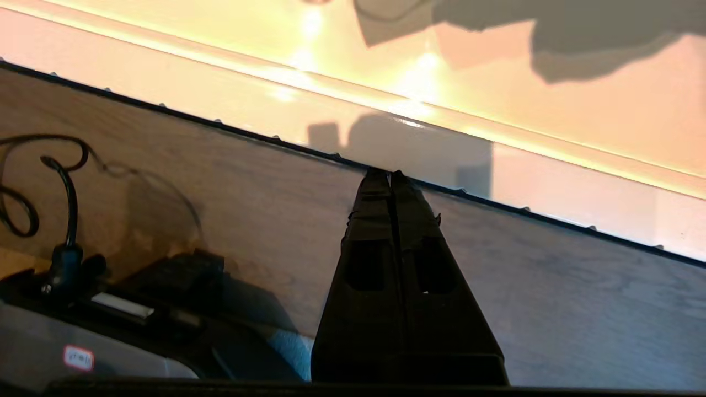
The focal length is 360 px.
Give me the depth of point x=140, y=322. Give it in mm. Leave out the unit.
377
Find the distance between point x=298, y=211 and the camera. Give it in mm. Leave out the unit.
566
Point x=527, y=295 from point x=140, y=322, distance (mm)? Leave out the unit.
518
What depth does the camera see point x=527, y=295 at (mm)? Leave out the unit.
538
